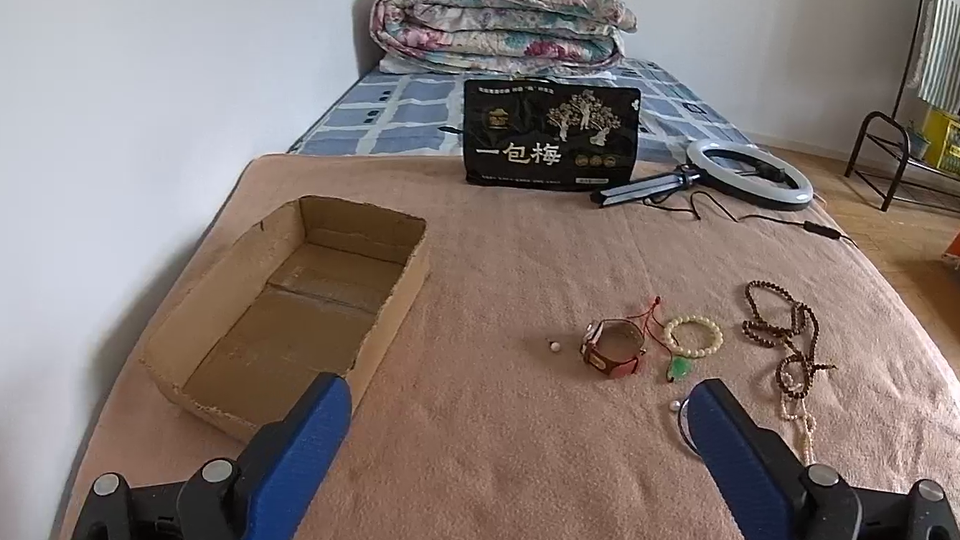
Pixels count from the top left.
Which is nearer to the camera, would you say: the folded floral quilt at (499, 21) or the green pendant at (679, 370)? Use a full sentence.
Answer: Between the folded floral quilt at (499, 21) and the green pendant at (679, 370), the one closer to the camera is the green pendant.
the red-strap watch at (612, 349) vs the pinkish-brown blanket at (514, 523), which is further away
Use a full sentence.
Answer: As for the red-strap watch at (612, 349) and the pinkish-brown blanket at (514, 523), the farther away is the red-strap watch.
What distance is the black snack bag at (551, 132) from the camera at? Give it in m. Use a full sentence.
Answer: The black snack bag at (551, 132) has a depth from the camera of 0.577 m.
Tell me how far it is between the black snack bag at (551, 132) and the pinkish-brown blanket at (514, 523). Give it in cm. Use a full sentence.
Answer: Taking depth into account, the black snack bag at (551, 132) and the pinkish-brown blanket at (514, 523) are 47.2 cm apart.
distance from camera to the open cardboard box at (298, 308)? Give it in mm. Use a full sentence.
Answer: The distance from the camera to the open cardboard box at (298, 308) is 392 mm.
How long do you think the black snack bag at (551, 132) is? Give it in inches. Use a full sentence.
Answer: The real-world length of the black snack bag at (551, 132) comes to approximately 9.5 in.
